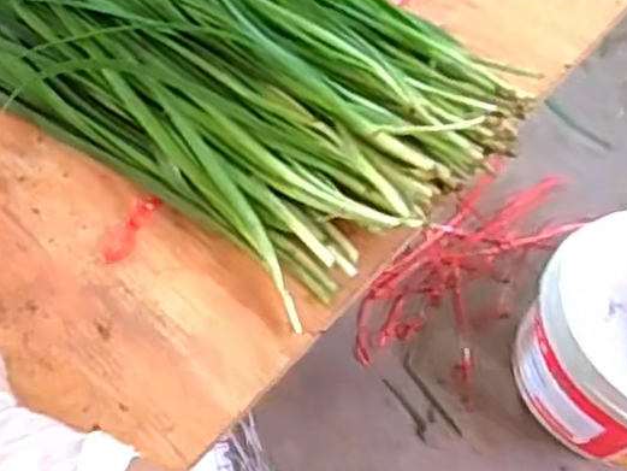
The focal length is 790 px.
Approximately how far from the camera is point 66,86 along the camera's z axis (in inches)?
18.05

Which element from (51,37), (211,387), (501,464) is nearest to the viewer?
(211,387)

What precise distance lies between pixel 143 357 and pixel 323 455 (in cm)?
56.2

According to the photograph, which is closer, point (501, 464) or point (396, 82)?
point (396, 82)

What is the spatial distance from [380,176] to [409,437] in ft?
1.957

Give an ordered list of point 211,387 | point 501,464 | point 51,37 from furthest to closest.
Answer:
point 501,464 → point 51,37 → point 211,387

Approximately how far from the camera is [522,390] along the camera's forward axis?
3.301 ft

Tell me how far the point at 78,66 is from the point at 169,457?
229 millimetres

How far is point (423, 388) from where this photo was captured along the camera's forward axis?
3.225ft

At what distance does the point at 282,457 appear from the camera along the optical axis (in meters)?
0.938

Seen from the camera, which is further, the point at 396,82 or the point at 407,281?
the point at 407,281

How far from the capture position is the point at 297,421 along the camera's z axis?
95.3cm

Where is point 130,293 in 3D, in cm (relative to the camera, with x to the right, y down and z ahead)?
(-10.2, 3.3, 43.4)

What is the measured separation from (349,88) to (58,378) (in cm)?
22.1

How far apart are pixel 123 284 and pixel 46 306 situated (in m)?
0.044

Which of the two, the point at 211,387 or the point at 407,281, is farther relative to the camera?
the point at 407,281

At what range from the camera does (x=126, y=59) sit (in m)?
0.453

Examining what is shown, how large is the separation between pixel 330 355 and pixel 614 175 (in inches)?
19.62

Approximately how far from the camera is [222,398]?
41.6 cm

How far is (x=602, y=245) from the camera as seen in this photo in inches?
41.26

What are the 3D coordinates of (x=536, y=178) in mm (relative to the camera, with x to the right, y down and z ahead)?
(288, -81, 1160)

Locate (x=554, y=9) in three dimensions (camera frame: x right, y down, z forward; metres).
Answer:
(0.159, -0.156, 0.580)

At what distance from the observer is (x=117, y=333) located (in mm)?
423
